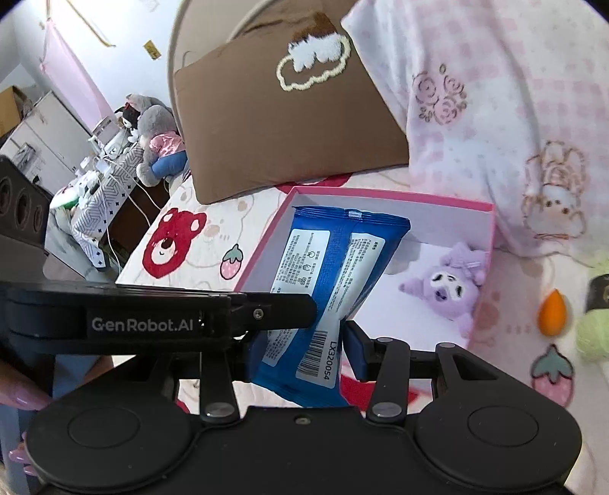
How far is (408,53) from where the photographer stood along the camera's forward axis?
0.223m

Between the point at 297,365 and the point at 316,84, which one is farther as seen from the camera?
the point at 316,84

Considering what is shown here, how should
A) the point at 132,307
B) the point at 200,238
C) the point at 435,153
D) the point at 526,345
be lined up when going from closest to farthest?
the point at 132,307 → the point at 526,345 → the point at 435,153 → the point at 200,238

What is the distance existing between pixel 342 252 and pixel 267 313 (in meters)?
0.045

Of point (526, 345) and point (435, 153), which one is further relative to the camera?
point (435, 153)

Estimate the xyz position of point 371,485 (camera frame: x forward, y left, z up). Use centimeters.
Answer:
(3.7, -1.2, -3.8)

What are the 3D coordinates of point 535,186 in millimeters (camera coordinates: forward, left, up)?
(206, -236, 78)

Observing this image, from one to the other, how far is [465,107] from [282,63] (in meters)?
0.279

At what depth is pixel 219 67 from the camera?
0.446m

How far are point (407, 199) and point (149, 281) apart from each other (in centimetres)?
58.1

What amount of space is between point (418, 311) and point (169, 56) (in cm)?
82.5

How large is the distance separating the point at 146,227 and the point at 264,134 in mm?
875

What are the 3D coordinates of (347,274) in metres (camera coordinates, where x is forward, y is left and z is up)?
(0.125, -0.020, -0.005)

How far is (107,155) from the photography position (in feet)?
3.379

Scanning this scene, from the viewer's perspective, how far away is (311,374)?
12.0 centimetres

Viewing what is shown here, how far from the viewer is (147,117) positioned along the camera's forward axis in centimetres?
87.1

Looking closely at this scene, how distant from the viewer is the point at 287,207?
37.0 cm

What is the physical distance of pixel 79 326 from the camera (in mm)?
49

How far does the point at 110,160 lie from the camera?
1020 millimetres

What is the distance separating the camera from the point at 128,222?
1.038 meters

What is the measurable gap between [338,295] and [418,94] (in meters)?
0.256

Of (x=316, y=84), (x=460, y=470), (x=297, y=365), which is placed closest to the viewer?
(x=460, y=470)

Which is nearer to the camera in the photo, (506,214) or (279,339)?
(279,339)
